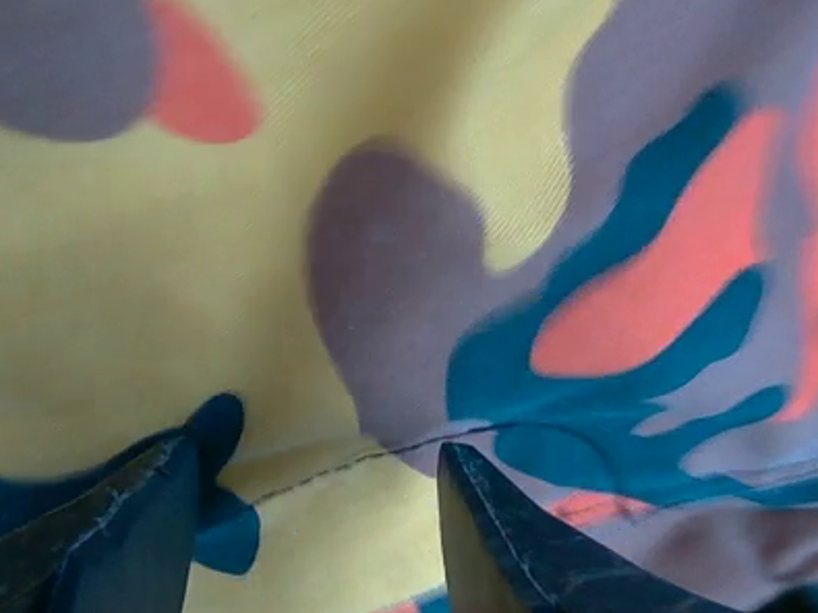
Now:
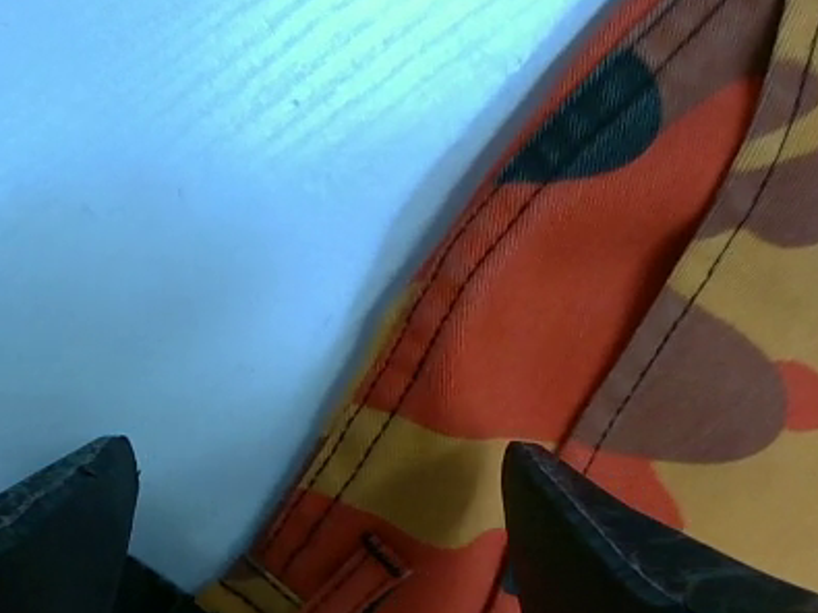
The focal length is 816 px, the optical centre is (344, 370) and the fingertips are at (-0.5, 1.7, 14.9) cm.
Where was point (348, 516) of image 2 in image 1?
out of view
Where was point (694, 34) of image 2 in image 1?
out of view
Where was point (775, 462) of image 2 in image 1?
[126, 171]
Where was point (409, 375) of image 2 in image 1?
out of view
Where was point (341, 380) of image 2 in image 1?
out of view
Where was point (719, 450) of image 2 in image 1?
[30, 113]
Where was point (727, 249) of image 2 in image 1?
out of view
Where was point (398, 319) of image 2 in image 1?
out of view
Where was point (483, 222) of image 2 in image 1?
out of view
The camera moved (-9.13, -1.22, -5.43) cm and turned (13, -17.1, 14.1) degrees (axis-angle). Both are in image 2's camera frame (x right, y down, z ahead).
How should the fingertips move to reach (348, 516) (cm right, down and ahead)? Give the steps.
Match in image 1: out of view, so can't triangulate
Depth ~ 16.1 cm
Right of the camera = (x - centre x) * depth / focal length = (348 - 344) * 16.1 / 816 = 0.1 cm
Down from the camera = (y - centre y) * depth / focal length = (516 - 370) * 16.1 / 816 = 2.9 cm
From the fingertips = (right, down, depth) - fingertips = (0.1, 2.9, 16.1) - (-0.5, 1.7, 14.9) = (0.6, 1.2, 1.2) cm
If I closed now, would that point be between the fingertips? maybe
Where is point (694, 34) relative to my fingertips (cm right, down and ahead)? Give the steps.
Match in image 1: out of view, so can't triangulate
Depth ~ 14.7 cm
Right of the camera = (x - centre x) * depth / focal length = (694 - 344) * 14.7 / 816 = 6.3 cm
Down from the camera = (y - centre y) * depth / focal length = (34 - 370) * 14.7 / 816 = -6.1 cm
From the fingertips = (right, down, depth) - fingertips = (6.3, -6.1, 14.7) - (-0.5, 1.7, 14.9) = (6.8, -7.8, -0.2) cm
If I closed now, would that point be between the fingertips? no
